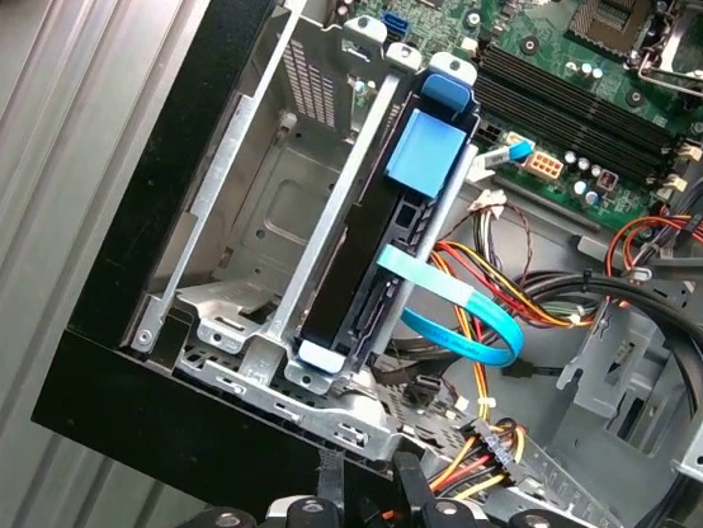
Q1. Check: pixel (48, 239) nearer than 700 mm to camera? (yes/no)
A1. yes

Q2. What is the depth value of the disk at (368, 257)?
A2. 186 mm

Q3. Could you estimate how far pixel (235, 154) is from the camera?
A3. 172 mm

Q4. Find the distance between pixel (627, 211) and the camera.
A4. 326 mm

